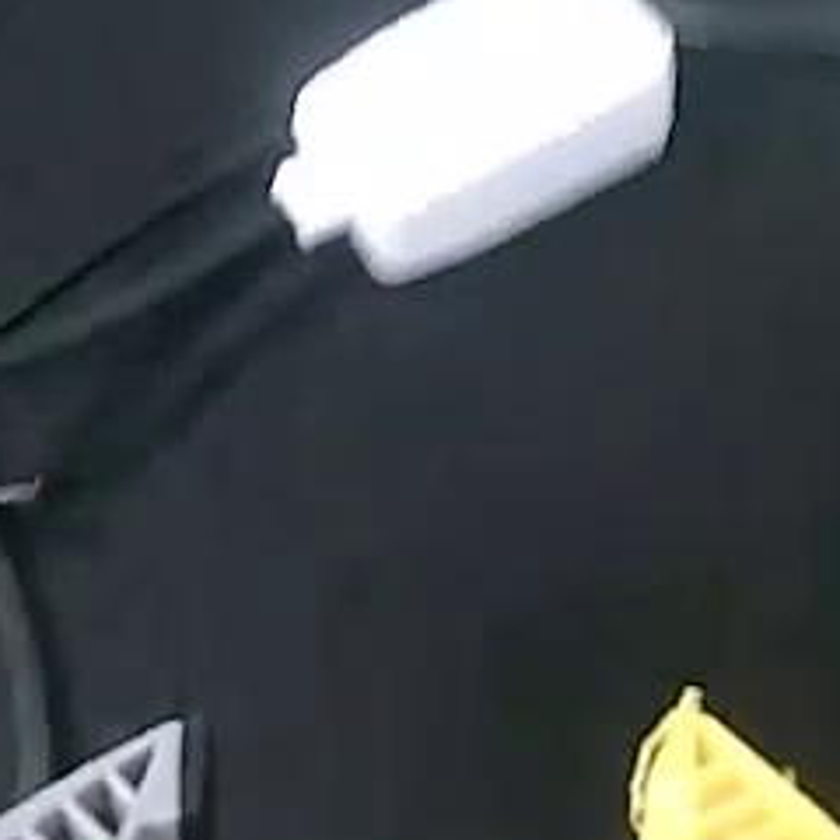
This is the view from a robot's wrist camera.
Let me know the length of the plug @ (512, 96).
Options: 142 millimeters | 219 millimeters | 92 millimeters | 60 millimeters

60 millimeters

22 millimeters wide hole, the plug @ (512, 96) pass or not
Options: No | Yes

No

